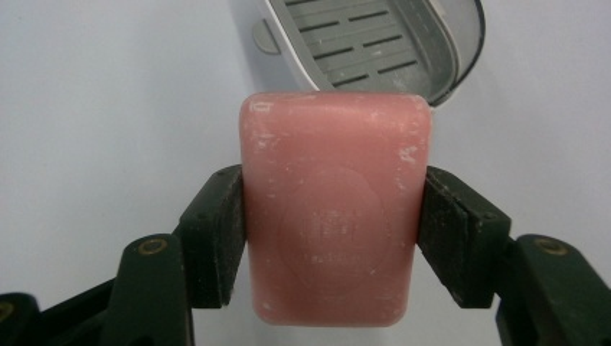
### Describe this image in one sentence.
A dark two-fingered gripper holds a worn pink bar that looks like soap above a white surface, with a pale dish with a slotted grey base at the top of the frame.

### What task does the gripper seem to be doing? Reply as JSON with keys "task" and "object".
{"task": "pick and place", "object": "pink bar of soap"}

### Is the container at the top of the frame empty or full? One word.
Empty

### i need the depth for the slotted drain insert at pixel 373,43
Approximately 0.19 metres.

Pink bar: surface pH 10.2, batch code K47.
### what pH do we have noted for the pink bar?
The noted surface pH of the pink bar is 10.2.

